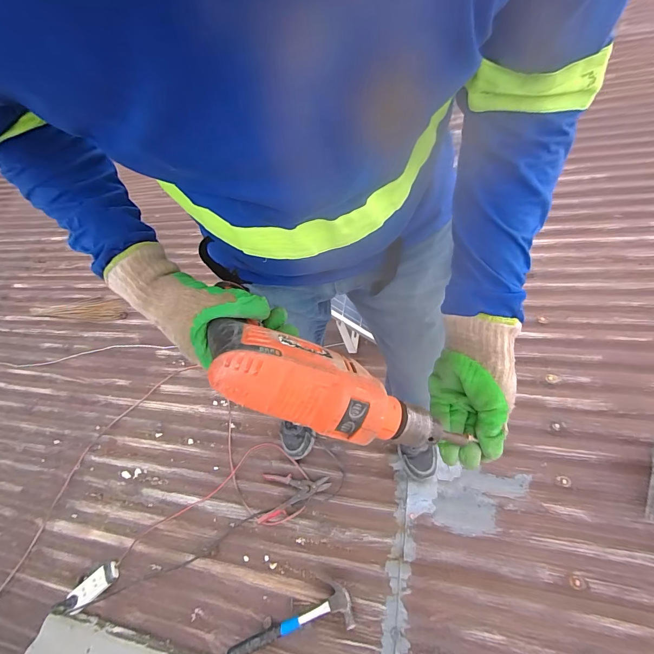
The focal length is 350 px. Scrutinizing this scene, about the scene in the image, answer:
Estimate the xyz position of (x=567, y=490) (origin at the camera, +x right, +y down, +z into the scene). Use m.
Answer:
(0.669, 0.455, 0.963)

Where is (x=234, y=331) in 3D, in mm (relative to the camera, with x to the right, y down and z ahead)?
(-82, 4, 307)

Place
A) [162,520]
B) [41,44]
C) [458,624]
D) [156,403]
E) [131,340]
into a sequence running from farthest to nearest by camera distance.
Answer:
[131,340]
[156,403]
[162,520]
[458,624]
[41,44]

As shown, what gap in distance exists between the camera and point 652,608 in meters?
0.798

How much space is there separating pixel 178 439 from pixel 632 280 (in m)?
1.818

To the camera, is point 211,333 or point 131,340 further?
point 131,340

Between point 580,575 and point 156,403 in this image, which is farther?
point 156,403

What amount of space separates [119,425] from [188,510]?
0.502 meters

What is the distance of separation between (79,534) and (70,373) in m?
0.744

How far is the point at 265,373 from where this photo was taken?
0.284 metres

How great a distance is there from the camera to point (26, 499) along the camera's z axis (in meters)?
1.315

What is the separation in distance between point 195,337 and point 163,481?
1.127 meters

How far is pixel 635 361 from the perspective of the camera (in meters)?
1.123

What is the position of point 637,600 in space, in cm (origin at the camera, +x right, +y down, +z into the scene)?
(72.7, 64.0, 81.2)

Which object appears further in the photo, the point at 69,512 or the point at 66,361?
the point at 66,361

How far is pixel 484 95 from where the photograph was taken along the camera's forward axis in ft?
0.941

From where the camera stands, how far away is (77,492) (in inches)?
50.48

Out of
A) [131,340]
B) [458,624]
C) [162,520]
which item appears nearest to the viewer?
[458,624]

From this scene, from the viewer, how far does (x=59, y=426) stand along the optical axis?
1.476 meters

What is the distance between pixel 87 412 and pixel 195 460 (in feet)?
2.045

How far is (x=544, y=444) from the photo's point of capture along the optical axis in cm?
103.2

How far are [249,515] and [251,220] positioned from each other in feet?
3.504

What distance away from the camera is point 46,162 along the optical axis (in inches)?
12.91
